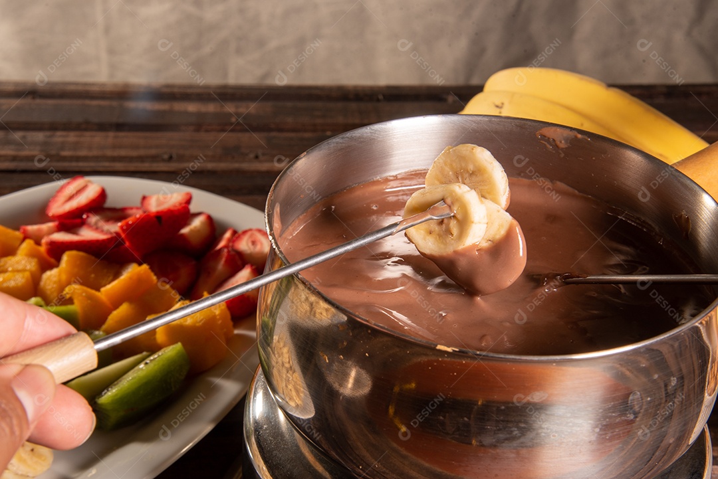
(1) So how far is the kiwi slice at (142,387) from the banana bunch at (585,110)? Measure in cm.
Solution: approx. 31 cm
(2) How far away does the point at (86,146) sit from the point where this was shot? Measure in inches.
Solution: approx. 27 in
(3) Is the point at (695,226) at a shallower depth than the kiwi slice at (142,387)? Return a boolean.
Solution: true
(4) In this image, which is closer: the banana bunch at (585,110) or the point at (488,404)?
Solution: the point at (488,404)
